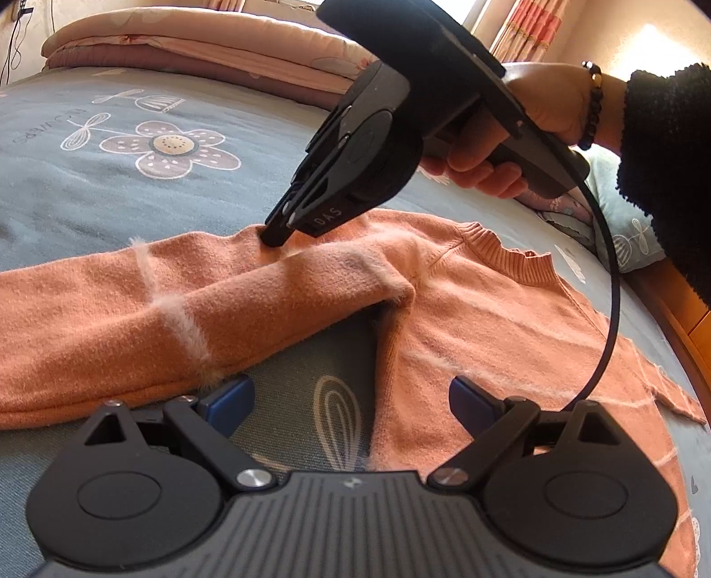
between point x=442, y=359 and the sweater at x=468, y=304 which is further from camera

sweater at x=468, y=304

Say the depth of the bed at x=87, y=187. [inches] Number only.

8.4

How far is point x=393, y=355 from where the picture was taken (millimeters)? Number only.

191

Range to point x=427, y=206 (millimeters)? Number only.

470

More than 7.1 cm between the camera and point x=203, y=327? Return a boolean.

True

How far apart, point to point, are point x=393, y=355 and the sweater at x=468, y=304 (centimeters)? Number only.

14.0

